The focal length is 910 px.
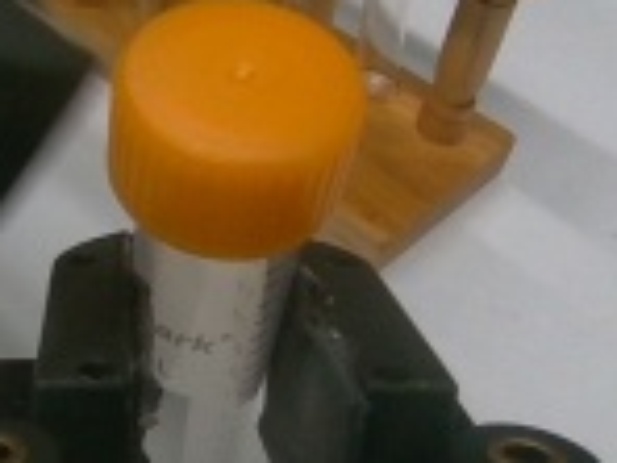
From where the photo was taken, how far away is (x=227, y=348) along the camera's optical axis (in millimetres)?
82

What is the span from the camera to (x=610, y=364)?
0.261 m

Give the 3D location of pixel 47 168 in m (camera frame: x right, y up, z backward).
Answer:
(-0.080, 0.019, -0.271)

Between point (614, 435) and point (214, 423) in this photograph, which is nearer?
point (214, 423)

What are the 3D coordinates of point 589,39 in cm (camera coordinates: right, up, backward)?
(10.0, 7.0, -36.5)

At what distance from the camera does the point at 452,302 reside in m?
0.265

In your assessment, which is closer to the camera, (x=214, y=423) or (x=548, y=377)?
(x=214, y=423)

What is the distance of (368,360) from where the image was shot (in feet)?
0.256

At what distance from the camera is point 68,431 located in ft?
0.236

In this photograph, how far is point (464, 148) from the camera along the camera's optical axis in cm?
28.7

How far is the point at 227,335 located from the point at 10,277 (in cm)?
17.6

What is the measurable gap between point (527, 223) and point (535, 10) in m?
0.116

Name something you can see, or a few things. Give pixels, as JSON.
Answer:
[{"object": "clear orange-capped tube", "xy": [231, 248]}]

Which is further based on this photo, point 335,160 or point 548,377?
point 548,377

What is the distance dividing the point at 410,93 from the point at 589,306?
3.27 inches

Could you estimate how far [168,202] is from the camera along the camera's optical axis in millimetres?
61

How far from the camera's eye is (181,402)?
0.088m
